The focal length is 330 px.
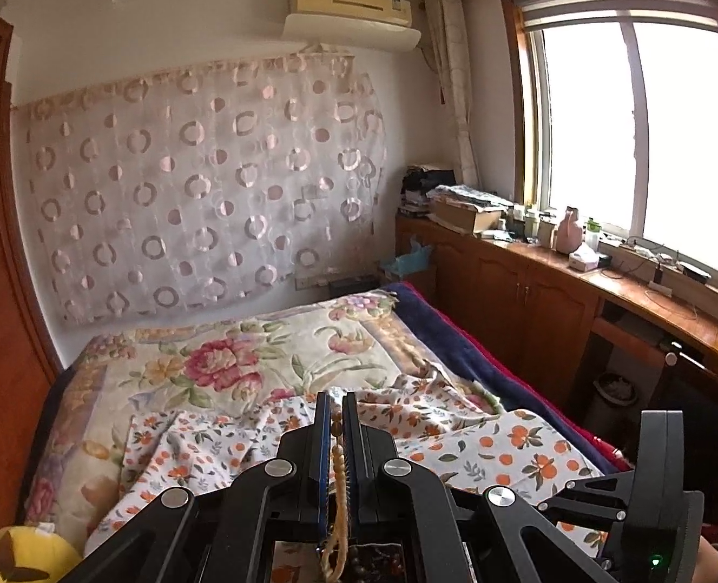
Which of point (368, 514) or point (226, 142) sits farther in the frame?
point (226, 142)

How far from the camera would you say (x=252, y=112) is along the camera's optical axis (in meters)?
1.673

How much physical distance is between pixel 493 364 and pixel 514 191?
126.5cm

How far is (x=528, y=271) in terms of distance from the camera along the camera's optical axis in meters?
1.392

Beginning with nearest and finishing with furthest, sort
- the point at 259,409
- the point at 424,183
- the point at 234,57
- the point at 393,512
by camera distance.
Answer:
1. the point at 393,512
2. the point at 259,409
3. the point at 234,57
4. the point at 424,183

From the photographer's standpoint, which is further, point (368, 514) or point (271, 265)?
point (271, 265)

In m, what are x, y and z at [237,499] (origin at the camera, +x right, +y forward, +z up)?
(-0.026, 0.059, -0.046)

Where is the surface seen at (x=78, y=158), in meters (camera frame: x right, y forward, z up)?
(-1.560, 1.276, 0.812)

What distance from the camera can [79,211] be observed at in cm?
138.0

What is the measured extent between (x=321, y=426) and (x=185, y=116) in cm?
200.3

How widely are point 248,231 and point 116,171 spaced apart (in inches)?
35.94

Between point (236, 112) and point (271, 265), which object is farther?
point (271, 265)

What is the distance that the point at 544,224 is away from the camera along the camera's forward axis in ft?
5.081

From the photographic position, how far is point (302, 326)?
1271mm

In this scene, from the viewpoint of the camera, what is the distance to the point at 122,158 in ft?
4.660

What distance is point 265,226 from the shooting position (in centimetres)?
195.7

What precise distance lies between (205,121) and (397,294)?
4.708 feet

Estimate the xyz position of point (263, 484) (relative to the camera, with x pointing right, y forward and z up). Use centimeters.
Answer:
(-2.2, 6.6, -4.5)

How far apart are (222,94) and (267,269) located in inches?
44.90

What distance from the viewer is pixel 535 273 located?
1358 millimetres

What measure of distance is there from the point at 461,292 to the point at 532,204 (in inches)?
28.24

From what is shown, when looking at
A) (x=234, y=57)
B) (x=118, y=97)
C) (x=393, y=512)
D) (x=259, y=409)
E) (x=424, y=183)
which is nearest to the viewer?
(x=393, y=512)

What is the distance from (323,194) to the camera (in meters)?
2.030
